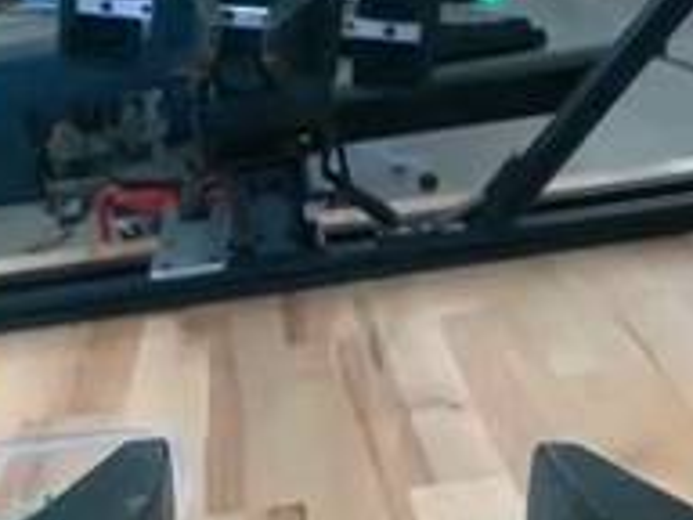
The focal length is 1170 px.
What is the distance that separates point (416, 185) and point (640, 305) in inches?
7.34

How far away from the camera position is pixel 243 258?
57.6 centimetres

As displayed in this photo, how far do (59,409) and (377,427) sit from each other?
130 mm

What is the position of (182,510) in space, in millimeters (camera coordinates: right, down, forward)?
(-56, 84, 386)

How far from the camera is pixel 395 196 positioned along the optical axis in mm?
628

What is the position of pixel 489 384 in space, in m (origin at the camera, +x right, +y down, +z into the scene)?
(0.052, 0.047, 0.442)

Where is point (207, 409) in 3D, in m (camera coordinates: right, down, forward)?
(-0.054, 0.058, 0.446)

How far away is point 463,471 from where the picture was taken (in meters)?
0.391

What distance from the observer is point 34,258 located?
61.4 centimetres

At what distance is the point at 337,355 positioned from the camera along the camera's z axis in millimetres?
472

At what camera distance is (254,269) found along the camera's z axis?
0.557 meters

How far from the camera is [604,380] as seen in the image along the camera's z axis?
434mm

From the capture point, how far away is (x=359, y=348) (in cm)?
47.6

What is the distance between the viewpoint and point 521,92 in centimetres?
79.9
